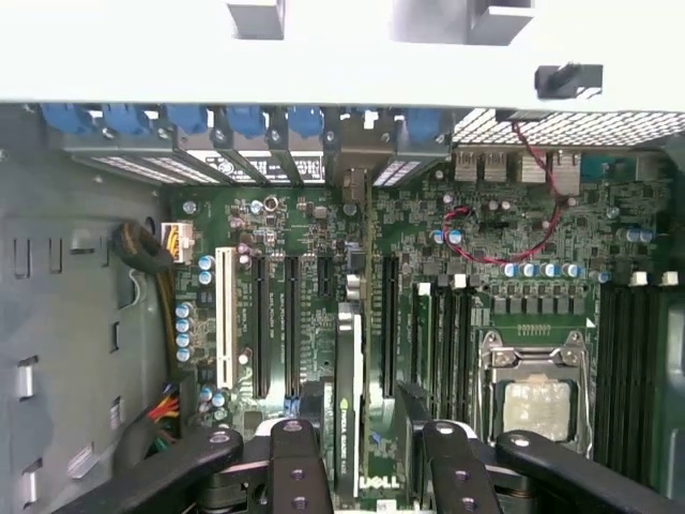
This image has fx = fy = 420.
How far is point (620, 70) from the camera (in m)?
0.117
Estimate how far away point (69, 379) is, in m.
0.171
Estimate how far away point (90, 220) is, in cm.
18.5
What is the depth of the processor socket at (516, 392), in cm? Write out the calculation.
Actual size ≈ 7.4 cm
Edges: (477, 392), (588, 392)
Size in the image = 588 − 477 = 111 px
Depth = focal length × actual size ÷ size in the image = 420 × 7.4 ÷ 111 = 28.0 cm
